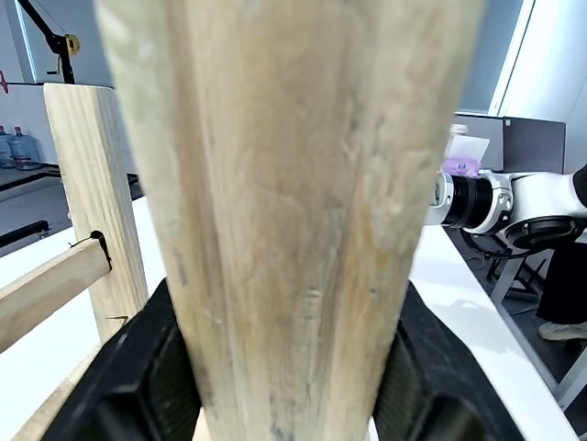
Q: quick q: pixel 473,305 under 70cm from the cam? (yes/no)
A: Yes.
Q: So is pixel 473,315 further from the camera than 27cm, would you say? (yes/no)
A: Yes.
Q: What's the camera's distance to pixel 62,299? Reply in plain English.
A: 16.3cm.
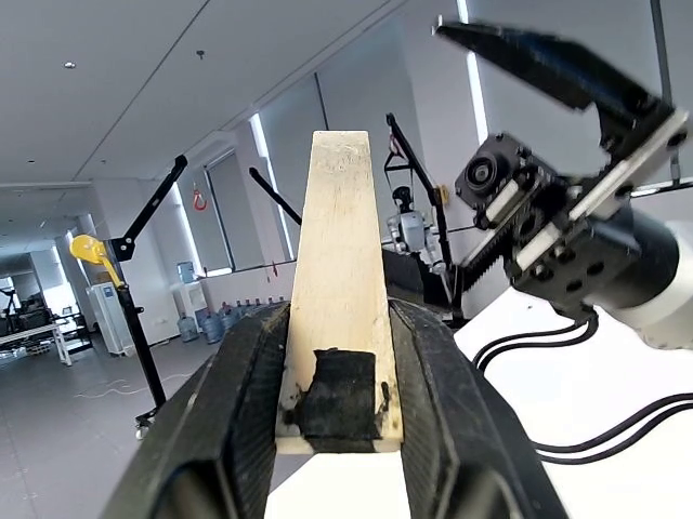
Q: quick q: pixel 351,248 under 6.9cm from the cam? (yes/no)
A: No.
Q: So is pixel 622,245 further from the camera than 20cm, would you say? (yes/no)
A: No.
Q: What's the camera's distance to pixel 296,368? Reply in plain English.
A: 8.4cm.
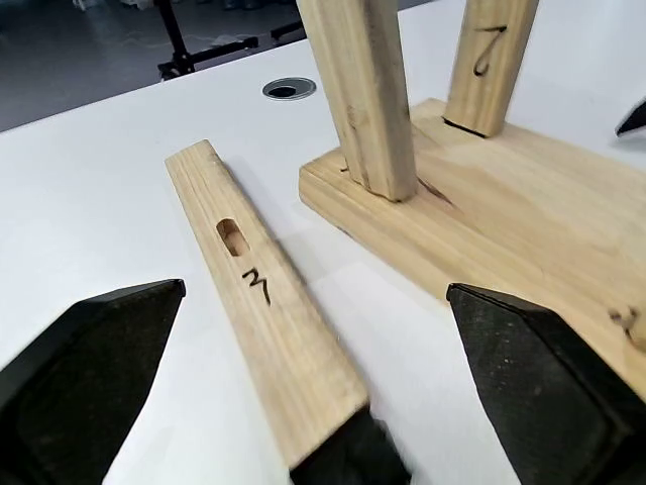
Q: quick q: pixel 185,451 under 20cm from the cam? (yes/no)
A: Yes.
Q: So is pixel 133,118 further from the camera than 40cm, would you say? (yes/no)
A: No.
Q: What's the camera's distance to pixel 238,237? Reply in plain English.
A: 16.4cm.
